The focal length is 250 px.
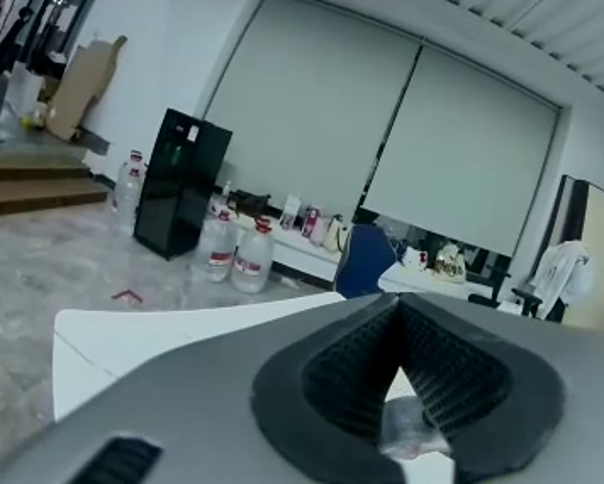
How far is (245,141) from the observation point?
2573 millimetres

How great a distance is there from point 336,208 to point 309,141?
2.334 feet

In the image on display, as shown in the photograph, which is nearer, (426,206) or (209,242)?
(209,242)

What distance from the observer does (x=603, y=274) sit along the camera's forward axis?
1.471 meters

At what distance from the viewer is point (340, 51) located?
2128mm

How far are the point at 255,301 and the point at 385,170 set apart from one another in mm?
1638

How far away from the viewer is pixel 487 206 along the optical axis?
86.07 inches

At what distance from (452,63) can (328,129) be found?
1508mm

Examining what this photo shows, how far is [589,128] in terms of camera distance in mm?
1425

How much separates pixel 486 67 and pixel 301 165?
2.251m

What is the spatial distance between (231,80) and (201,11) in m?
0.885

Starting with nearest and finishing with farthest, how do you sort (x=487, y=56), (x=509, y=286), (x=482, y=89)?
1. (x=487, y=56)
2. (x=482, y=89)
3. (x=509, y=286)

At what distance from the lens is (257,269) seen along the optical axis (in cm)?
211.2

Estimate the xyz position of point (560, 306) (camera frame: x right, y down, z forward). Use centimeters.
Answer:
(215.5, 76.0, 156.5)

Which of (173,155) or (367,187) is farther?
(367,187)

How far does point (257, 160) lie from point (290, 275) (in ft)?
3.843

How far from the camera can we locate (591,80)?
117.3 centimetres

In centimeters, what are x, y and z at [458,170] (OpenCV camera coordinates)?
(154.4, -67.1, 216.2)

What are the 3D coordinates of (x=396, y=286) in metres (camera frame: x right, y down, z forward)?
(0.815, 0.426, 2.256)

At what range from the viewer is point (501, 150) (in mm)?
1983

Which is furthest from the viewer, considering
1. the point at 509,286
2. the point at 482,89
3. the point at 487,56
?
the point at 509,286

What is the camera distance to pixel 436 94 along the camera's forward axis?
6.572 ft

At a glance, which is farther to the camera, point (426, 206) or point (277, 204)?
point (277, 204)
